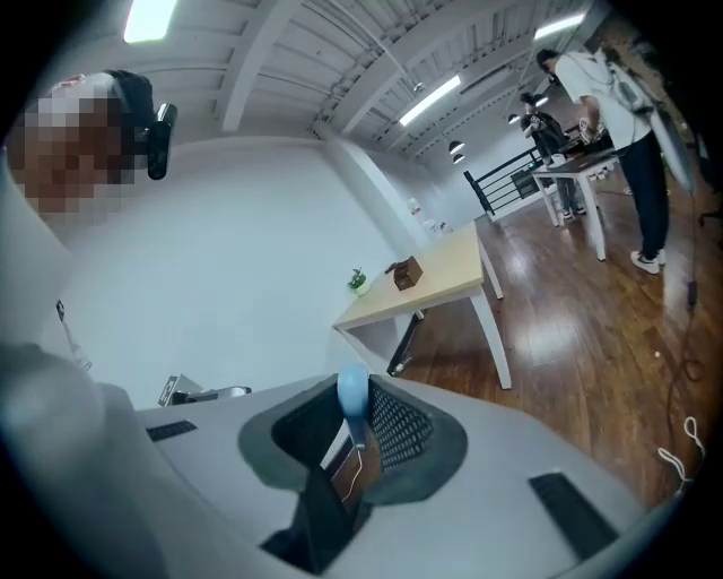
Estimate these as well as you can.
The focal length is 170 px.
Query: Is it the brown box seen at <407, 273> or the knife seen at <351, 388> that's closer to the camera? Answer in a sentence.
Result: Between the brown box seen at <407, 273> and the knife seen at <351, 388>, the lens is nearest to the knife.
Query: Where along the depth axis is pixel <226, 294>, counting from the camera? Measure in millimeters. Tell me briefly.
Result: Measured from the camera, pixel <226, 294> is 805 millimeters away.
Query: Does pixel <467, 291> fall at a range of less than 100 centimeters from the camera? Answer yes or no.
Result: yes
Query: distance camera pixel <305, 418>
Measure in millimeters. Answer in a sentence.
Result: From the viewpoint of this photo, pixel <305, 418> is 67 millimeters away.
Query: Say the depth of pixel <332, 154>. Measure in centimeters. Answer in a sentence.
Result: In this image, the depth of pixel <332, 154> is roughly 178.5 centimeters.
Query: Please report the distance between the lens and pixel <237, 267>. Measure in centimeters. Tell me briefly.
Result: The camera sees pixel <237, 267> at a depth of 87.9 centimeters.
